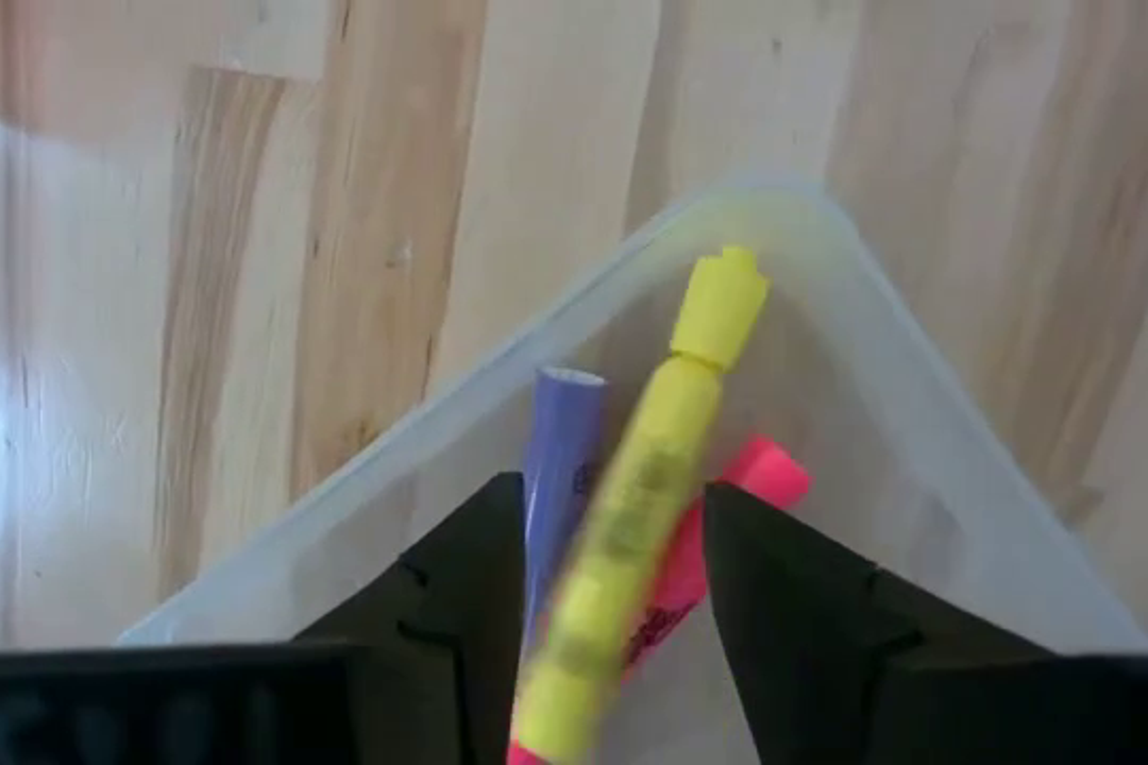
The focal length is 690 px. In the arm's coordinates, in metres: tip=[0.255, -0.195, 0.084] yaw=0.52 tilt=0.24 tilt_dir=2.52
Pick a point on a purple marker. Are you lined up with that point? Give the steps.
Purple marker: at (568, 392)
Spot straight below the gripper: (626, 439)
Offset right in the picture ~ -0.015 m
Offset up in the picture ~ 0.010 m
Picture right, in the arm's axes = (cos(yaw), sin(yaw)) = (cos(0.52), sin(0.52)) = (0.868, 0.497)
Picture up, in the arm's axes = (-sin(yaw), cos(yaw)) = (-0.497, 0.868)
Move = offset right * picture right + offset up * picture up = -0.015 * (0.868, 0.497) + 0.010 * (-0.497, 0.868) = (-0.018, 0.001) m
Target = tip + move = (0.255, -0.195) + (-0.018, 0.001) = (0.237, -0.194) m
Length of the move = sqrt((-0.018)**2 + 0.001**2) = 0.018 m
Lined up (within 0.02 m)? 0.018 < 0.02, so yes
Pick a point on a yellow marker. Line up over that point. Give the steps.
Yellow marker: at (645, 489)
Spot straight below the gripper: (626, 439)
Offset right in the picture ~ 0.004 m
Offset up in the picture ~ -0.011 m
Picture right, in the arm's axes = (cos(yaw), sin(yaw)) = (cos(0.52), sin(0.52)) = (0.868, 0.497)
Picture up, in the arm's axes = (-sin(yaw), cos(yaw)) = (-0.497, 0.868)
Move = offset right * picture right + offset up * picture up = 0.004 * (0.868, 0.497) + (-0.011) * (-0.497, 0.868) = (0.009, -0.008) m
Target = tip + move = (0.255, -0.195) + (0.009, -0.008) = (0.264, -0.203) m
Length of the move = sqrt(0.009**2 + (-0.008)**2) = 0.012 m
Already lined up (within 0.02 m)? 0.012 < 0.02, so yes
